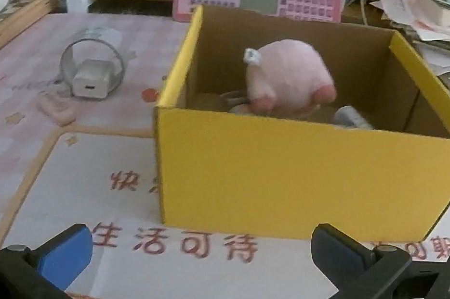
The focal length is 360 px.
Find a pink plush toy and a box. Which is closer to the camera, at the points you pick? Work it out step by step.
Pink plush toy: pixel (288, 77), depth ≈ 32.4 cm
Box: pixel (234, 174), depth ≈ 24.2 cm
Compare the depths: 24.2 < 32.4
Closer to the camera: box
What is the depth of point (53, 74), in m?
0.485
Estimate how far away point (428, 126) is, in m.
0.287
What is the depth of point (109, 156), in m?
0.356
